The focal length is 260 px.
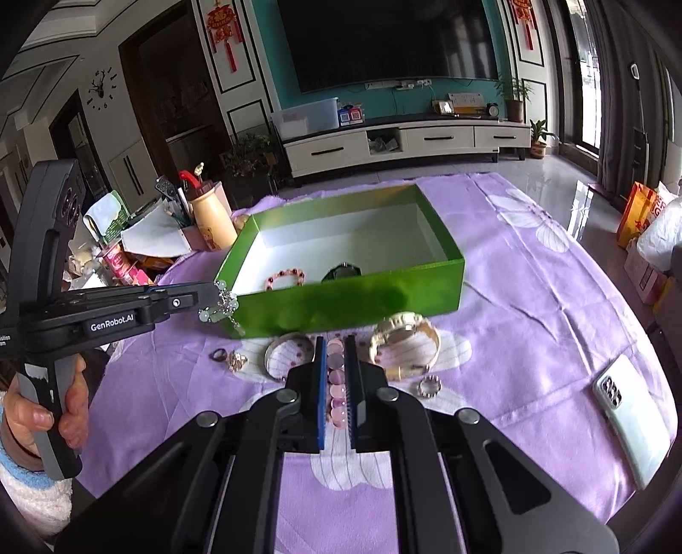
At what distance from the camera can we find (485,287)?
0.287m

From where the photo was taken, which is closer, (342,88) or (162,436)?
(162,436)

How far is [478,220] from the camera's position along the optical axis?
1.300 feet

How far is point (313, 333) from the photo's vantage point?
0.295 metres

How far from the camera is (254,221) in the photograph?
422 mm

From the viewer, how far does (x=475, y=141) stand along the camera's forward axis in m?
1.627

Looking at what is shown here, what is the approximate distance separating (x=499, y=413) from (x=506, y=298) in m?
0.145

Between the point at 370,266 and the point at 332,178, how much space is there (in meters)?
1.729

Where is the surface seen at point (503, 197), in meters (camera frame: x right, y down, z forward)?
(0.341, -0.163, 0.442)

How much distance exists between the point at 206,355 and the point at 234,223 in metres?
0.364

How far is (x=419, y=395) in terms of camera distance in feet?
0.699

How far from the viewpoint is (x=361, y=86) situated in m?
1.658

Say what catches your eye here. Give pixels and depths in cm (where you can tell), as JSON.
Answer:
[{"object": "white phone", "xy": [631, 417]}, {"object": "green box", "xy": [383, 294], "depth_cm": 25.2}, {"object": "black watch", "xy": [342, 270]}, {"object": "gold watch", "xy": [404, 340], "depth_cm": 26.1}, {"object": "red bead bracelet", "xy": [286, 278]}, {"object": "small sparkly ring", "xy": [428, 387]}]

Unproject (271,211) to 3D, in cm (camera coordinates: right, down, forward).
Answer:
(-10.7, -10.8, 41.3)

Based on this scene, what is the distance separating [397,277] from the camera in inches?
9.38

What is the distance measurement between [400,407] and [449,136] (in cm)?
207.2

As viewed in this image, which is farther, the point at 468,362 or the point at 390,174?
the point at 390,174

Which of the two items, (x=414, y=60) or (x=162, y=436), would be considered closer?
(x=162, y=436)
